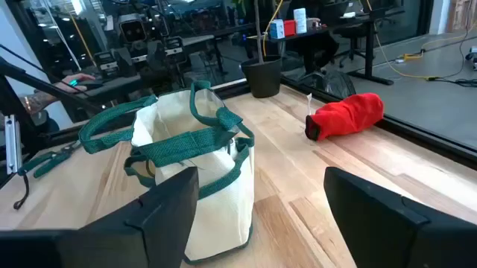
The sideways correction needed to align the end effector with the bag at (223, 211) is 0.028 meters left.
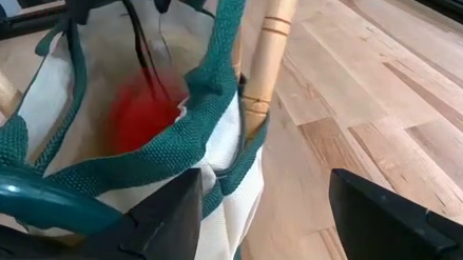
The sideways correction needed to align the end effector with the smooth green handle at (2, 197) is 0.087 meters left.
